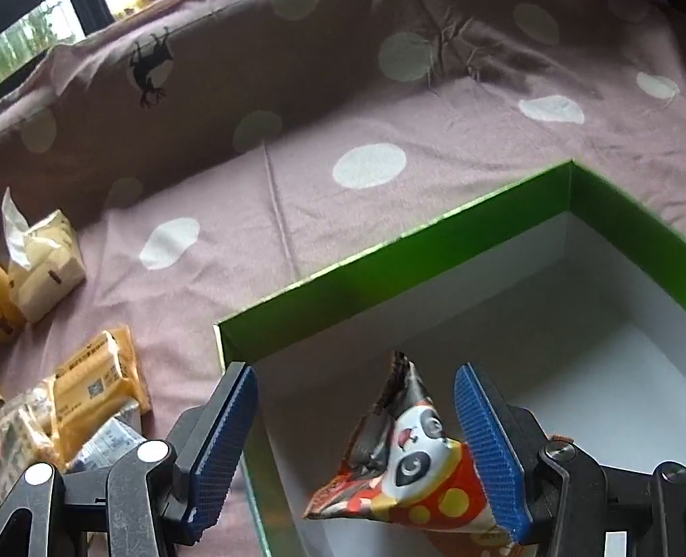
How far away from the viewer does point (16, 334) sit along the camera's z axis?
35.1 cm

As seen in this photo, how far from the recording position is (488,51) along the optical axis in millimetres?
408

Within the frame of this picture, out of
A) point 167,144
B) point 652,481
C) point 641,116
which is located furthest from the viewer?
point 167,144

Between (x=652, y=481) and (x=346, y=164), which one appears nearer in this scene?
(x=652, y=481)

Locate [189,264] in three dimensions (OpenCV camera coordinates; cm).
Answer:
(-13.1, -1.2, 34.0)

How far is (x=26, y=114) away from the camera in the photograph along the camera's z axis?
441 mm

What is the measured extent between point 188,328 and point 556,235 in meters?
0.255

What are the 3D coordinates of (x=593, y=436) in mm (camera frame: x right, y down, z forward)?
(117, 76, 160)

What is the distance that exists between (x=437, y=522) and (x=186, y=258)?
0.979 feet

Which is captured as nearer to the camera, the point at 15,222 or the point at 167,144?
the point at 15,222

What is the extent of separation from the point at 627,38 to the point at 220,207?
0.581m

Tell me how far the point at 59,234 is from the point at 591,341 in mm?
478

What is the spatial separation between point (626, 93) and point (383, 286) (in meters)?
0.412

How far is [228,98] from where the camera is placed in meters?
0.471

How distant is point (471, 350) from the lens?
0.700 ft

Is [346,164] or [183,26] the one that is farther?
[183,26]

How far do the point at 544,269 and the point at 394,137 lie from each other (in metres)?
0.211

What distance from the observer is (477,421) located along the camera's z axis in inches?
3.54

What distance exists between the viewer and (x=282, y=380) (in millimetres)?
213

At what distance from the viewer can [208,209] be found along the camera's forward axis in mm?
392

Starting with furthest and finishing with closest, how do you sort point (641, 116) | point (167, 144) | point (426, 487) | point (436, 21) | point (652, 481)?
point (167, 144)
point (436, 21)
point (641, 116)
point (426, 487)
point (652, 481)

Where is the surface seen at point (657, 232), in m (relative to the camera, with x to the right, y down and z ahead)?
(0.143, -0.019, 0.150)

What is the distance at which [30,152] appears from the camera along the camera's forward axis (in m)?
0.450
